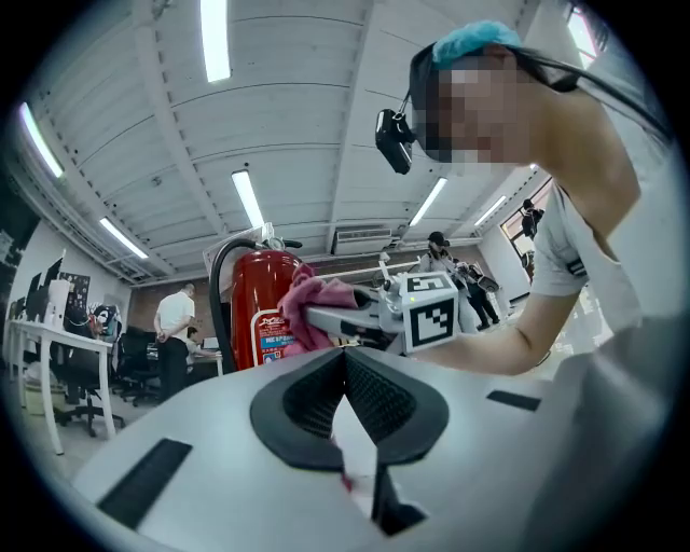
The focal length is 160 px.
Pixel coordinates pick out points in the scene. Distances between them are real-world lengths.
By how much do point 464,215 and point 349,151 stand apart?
408.4 centimetres

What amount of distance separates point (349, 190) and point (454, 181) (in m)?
2.362

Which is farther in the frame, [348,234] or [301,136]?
[348,234]

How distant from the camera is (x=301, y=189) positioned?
8.064 feet

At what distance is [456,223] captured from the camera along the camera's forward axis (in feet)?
14.049

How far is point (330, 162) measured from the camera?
2.139 meters

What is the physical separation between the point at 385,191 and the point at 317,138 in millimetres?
1616

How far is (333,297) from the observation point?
0.691ft

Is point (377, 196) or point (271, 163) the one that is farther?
point (377, 196)

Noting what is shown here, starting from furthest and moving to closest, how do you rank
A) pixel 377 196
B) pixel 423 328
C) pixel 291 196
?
pixel 377 196 > pixel 291 196 > pixel 423 328

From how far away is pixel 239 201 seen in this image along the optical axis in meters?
2.308

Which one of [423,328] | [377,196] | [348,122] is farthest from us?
[377,196]

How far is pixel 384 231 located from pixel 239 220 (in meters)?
3.112

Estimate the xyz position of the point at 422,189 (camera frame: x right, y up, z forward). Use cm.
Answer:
(163.4, 175.4, 296.1)

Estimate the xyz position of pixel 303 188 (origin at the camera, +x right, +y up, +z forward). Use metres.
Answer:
(-0.657, 1.410, 2.458)

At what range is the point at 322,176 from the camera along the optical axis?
7.660ft

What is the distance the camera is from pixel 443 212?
12.608 ft

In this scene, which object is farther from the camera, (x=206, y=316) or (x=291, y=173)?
(x=206, y=316)

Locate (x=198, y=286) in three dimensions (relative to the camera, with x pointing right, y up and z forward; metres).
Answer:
(-3.615, -0.321, 3.274)

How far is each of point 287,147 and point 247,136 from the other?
53.2cm

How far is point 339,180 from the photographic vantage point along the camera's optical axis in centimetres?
230.4

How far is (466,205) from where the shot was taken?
368.5 cm

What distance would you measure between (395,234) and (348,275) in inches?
77.07
